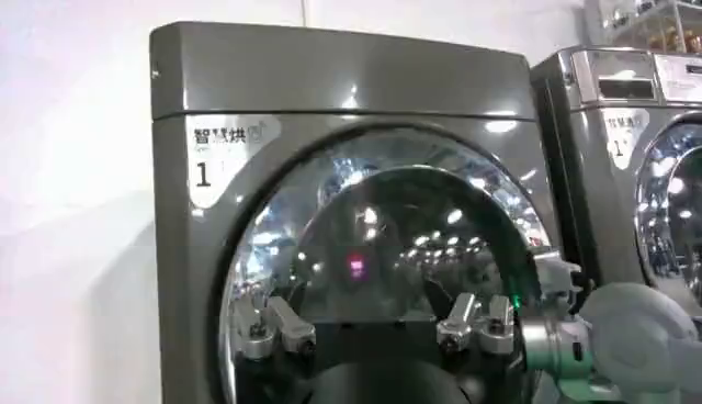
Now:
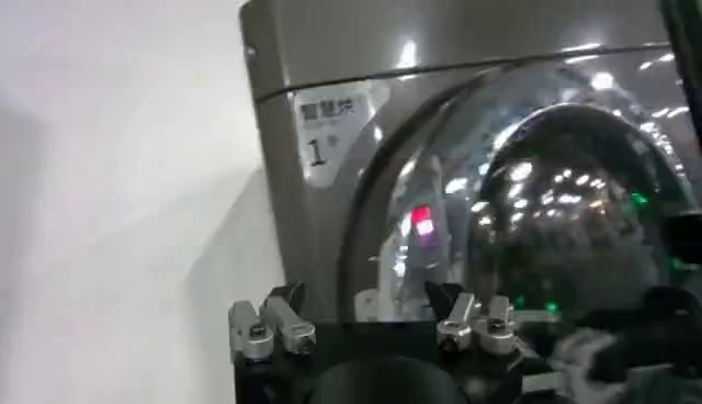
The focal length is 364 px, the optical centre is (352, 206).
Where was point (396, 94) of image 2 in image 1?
[287, 131]
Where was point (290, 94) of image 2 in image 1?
[186, 118]
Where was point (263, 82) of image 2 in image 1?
[163, 103]
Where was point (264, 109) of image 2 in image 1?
[160, 127]
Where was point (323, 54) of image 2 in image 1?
[223, 85]
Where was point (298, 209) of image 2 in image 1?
[178, 226]
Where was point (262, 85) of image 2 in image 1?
[162, 105]
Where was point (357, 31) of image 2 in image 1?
[259, 69]
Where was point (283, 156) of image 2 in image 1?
[171, 174]
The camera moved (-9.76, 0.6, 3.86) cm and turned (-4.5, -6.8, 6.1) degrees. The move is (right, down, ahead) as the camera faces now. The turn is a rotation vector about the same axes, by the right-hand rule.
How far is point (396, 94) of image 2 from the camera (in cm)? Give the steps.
Match in image 1: (287, 131)
Lens distortion: small
Without the rotation = (287, 131) rotated by (4.5, 6.8, -6.1) degrees = (321, 107)
Shift in x = 321 - 396 = -75 px
Pixels from centre = 321 - 352 = -31 px
Depth = (focal length * move right - pixels from centre * move ahead) / shift = (364 * (-9.76) - (-31) * 3.86) / (-75) = (-3552.64 - (-119.66)) / (-75) = -3432.98 / (-75) = 45.8 cm
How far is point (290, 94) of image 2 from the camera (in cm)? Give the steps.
Match in image 1: (186, 118)
Lens distortion: small
Without the rotation = (186, 118) rotated by (4.5, 6.8, -6.1) degrees = (223, 108)
Shift in x = 223 - 290 = -67 px
Pixels from centre = 223 - 352 = -129 px
Depth = (focal length * move right - pixels from centre * move ahead) / shift = (364 * (-9.76) - (-129) * 3.86) / (-67) = (-3552.64 - (-497.94)) / (-67) = -3054.7 / (-67) = 45.6 cm
